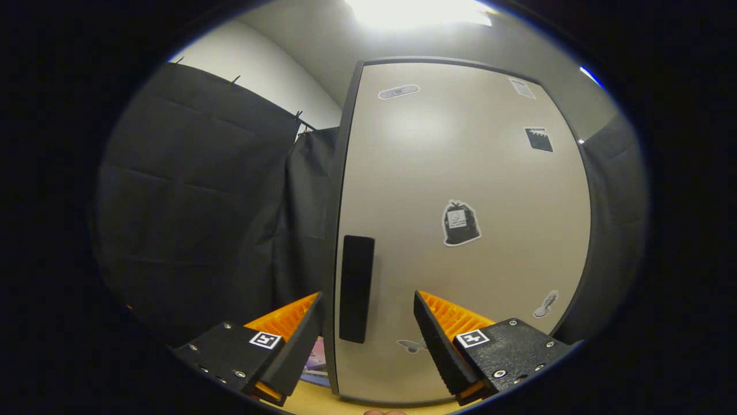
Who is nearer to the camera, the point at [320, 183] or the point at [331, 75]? point at [320, 183]
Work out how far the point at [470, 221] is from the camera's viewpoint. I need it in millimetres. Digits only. 171
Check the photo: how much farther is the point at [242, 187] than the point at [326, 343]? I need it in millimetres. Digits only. 456
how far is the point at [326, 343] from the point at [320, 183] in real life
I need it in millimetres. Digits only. 671
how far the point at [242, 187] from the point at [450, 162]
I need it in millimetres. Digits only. 784
